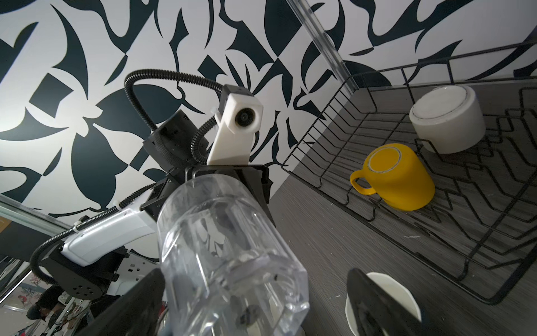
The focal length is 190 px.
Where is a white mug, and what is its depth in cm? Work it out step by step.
Position in the image: (447, 119)
Endpoints: (436, 88), (459, 151)
Apparent size = sqrt((459 - 436)^2 + (151 - 88)^2) = 67 px
Physical size: about 11.0 cm
Distance = focal length * physical size / apparent size = 190 * 11.0 / 67 = 31.2 cm
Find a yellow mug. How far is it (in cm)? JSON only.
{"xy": [398, 177], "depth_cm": 29.3}
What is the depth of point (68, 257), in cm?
34.3
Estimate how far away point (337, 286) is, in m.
0.383
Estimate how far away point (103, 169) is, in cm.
58.2
